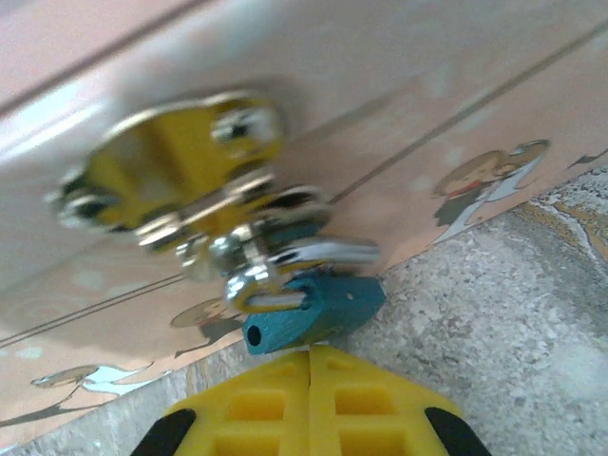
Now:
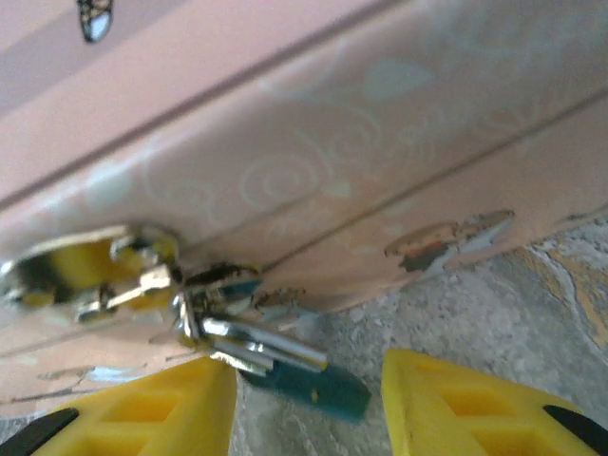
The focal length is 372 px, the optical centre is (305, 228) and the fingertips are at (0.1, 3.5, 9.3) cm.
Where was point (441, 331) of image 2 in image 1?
[468, 295]
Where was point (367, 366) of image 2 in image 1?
[399, 344]
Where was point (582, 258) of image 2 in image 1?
[587, 206]
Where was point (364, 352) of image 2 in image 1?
[393, 330]
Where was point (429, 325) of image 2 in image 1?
[456, 291]
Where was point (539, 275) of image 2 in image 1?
[551, 227]
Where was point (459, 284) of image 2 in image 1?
[477, 247]
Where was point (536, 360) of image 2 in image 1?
[566, 307]
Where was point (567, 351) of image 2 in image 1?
[593, 293]
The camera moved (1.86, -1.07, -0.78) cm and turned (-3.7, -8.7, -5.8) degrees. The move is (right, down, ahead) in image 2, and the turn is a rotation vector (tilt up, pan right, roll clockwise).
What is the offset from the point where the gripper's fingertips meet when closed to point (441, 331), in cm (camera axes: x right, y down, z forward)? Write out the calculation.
Same point in image 1: (468, 295)
Lens distortion: small
Without the rotation = (468, 295) rotated by (3.7, 8.7, 5.8) degrees = (531, 295)
Parallax in x = 531 - 441 = 90 px
Pixels from centre = 531 - 305 = 226 px
Depth = (focal length · move right - pixels from centre · move ahead) / parallax = (372 · 1.86 - 226 · (-0.78)) / 90 = (691.92 - (-176.28)) / 90 = 868.2 / 90 = 9.6 cm
Right of the camera = (x - centre x) · depth / focal length = (441 - 305) · 9.6 / 372 = 3.5 cm
Down from the camera = (y - centre y) · depth / focal length = (331 - 228) · 9.6 / 372 = 2.7 cm
From the fingertips = (right, down, depth) - fingertips = (3.5, 2.7, 9.6) - (0.1, 3.5, 9.3) = (3.4, -0.8, 0.3) cm
Is that point where the fingertips would close? maybe
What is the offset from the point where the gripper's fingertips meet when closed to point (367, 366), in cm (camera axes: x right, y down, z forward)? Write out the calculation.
Same point in image 1: (399, 344)
Lens distortion: small
Without the rotation = (399, 344) rotated by (3.7, 8.7, 5.8) degrees = (448, 335)
Parallax in x = 448 - 367 = 81 px
Pixels from centre = 448 - 305 = 143 px
Depth = (focal length · move right - pixels from centre · move ahead) / parallax = (372 · 1.86 - 143 · (-0.78)) / 81 = (691.92 - (-111.54)) / 81 = 803.46 / 81 = 9.9 cm
Right of the camera = (x - centre x) · depth / focal length = (367 - 305) · 9.9 / 372 = 1.7 cm
Down from the camera = (y - centre y) · depth / focal length = (366 - 228) · 9.9 / 372 = 3.7 cm
From the fingertips = (right, down, depth) - fingertips = (1.7, 3.7, 9.9) - (0.1, 3.5, 9.3) = (1.6, 0.2, 0.6) cm
Is that point where the fingertips would close? yes
